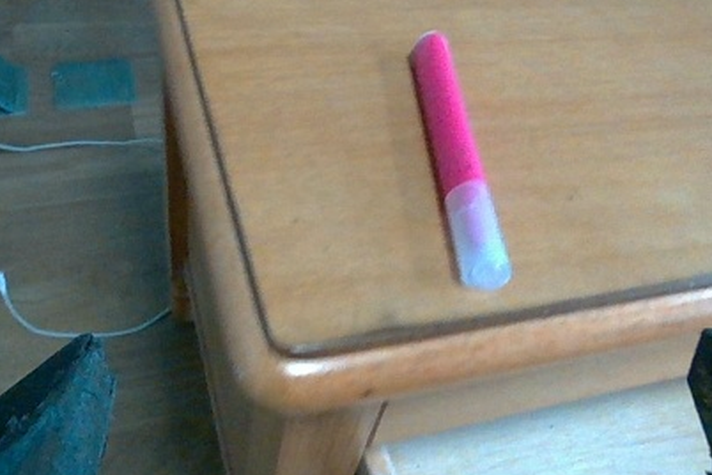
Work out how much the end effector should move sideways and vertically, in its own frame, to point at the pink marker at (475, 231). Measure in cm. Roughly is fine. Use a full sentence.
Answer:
Aligning the claw with the pink marker at (475, 231) in gripper coordinates takes 4 centimeters to the right and 5 centimeters down.
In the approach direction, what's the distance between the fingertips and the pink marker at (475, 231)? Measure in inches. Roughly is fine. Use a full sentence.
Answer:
To be level with the pink marker at (475, 231), the gripper must still advance 5 inches.
